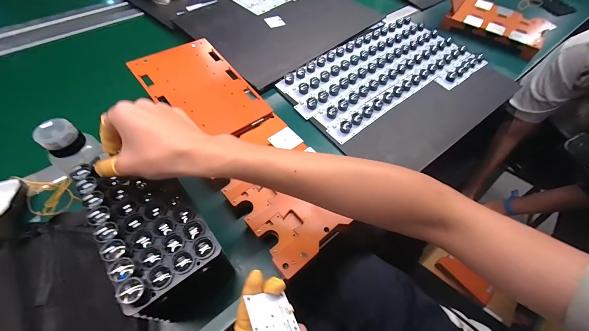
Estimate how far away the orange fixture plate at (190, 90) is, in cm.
47.3
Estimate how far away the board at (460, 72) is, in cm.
62.8
